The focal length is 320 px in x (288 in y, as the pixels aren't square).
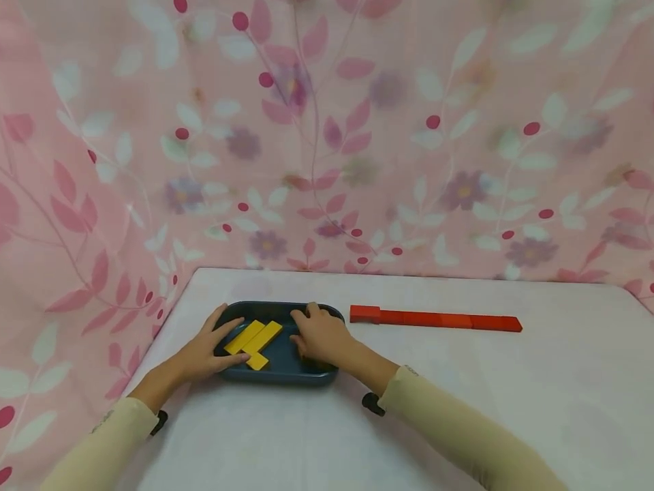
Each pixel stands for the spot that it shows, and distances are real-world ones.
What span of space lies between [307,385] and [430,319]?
0.28m

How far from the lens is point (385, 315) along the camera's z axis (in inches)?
25.65

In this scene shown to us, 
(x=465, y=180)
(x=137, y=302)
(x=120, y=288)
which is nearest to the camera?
(x=120, y=288)

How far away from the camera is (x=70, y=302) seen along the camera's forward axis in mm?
368

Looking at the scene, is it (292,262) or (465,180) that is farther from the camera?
(292,262)

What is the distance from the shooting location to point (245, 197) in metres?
0.67

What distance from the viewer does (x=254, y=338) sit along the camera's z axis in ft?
2.00

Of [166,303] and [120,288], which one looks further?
[166,303]

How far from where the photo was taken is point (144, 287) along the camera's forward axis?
533 mm

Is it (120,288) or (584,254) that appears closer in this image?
(120,288)

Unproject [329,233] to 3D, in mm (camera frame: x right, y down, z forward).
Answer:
(5, -30, 714)

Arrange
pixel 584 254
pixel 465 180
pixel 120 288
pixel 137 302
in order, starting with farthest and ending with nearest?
pixel 584 254, pixel 465 180, pixel 137 302, pixel 120 288

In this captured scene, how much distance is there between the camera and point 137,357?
57.8 cm

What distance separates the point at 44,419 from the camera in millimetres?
371

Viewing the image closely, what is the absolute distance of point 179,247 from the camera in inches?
27.99

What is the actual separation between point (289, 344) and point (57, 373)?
0.35 metres

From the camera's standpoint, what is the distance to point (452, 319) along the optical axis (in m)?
0.66

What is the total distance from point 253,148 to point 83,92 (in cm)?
26.9

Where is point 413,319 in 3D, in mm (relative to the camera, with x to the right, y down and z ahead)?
(171, 164, 656)

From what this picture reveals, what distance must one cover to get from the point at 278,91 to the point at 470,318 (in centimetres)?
59.0

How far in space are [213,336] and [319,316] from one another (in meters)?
0.19

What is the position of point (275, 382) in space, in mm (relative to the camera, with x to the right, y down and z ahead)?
(-90, 261, 544)

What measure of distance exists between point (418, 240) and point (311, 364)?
0.37 m
